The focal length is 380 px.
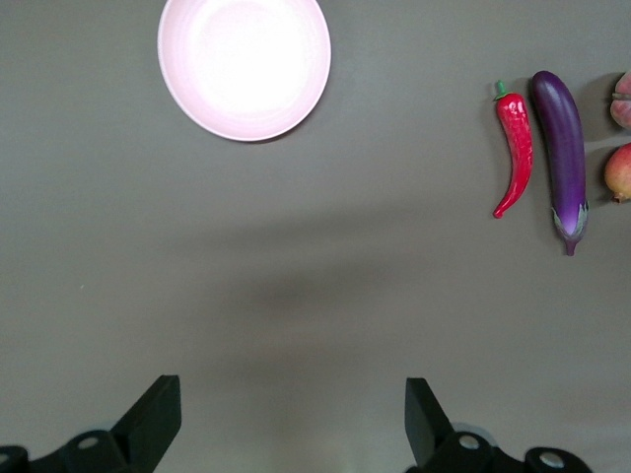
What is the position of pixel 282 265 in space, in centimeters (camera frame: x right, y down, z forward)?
(-5.0, 3.4, 52.9)

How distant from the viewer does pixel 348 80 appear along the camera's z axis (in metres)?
0.475

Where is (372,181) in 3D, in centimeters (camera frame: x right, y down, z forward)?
(7.1, -7.8, 50.7)

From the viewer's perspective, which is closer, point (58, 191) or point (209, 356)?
point (58, 191)

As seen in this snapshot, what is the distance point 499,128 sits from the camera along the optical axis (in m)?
0.498

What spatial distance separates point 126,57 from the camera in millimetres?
458

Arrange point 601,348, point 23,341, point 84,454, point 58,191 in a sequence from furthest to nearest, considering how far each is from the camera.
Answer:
1. point 601,348
2. point 23,341
3. point 58,191
4. point 84,454

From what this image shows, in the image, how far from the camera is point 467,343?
1.872 ft

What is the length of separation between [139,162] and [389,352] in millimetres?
437

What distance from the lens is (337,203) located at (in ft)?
1.679

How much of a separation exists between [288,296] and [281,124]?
232 millimetres

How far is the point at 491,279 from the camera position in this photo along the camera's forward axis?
1.798ft

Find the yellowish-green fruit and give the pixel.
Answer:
(621,99)

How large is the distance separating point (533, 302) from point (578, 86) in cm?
30.0

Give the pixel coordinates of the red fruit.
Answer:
(617, 171)

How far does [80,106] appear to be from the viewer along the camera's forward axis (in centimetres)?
46.9

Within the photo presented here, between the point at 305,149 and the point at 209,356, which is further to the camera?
the point at 209,356

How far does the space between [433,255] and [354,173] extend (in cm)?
16.1

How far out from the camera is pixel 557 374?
1.941 ft
